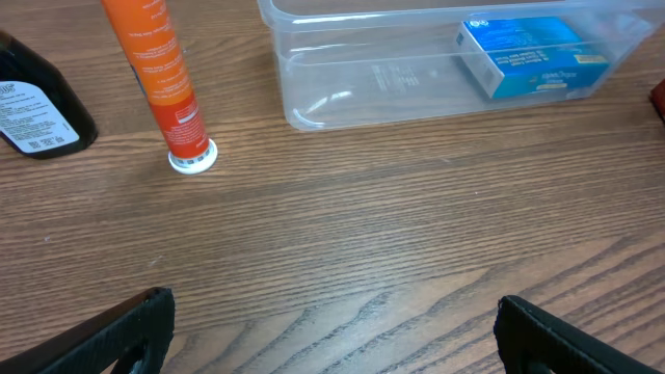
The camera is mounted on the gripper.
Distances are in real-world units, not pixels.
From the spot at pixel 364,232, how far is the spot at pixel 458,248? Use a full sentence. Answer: In the real scene, the spot at pixel 364,232 and the spot at pixel 458,248 are separated by 0.062 m, point to point.
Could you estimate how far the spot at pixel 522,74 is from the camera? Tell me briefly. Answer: The depth of the spot at pixel 522,74 is 0.266 m.
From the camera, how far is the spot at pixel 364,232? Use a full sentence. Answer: The z-distance from the camera to the spot at pixel 364,232 is 0.223 m.
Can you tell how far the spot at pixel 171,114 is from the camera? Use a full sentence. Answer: Looking through the camera, the spot at pixel 171,114 is about 0.201 m away.
